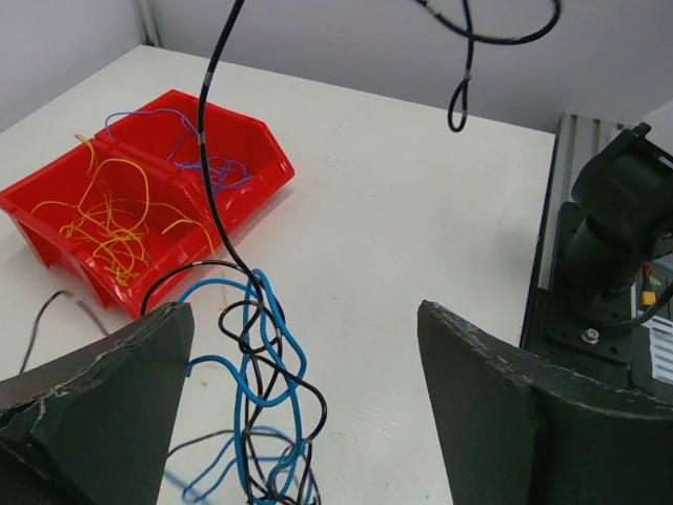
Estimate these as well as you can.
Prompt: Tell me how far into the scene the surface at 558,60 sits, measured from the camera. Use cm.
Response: About 62.6 cm.

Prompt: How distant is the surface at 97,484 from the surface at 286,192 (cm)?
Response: About 47.4 cm.

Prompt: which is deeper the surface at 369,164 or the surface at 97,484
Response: The surface at 369,164.

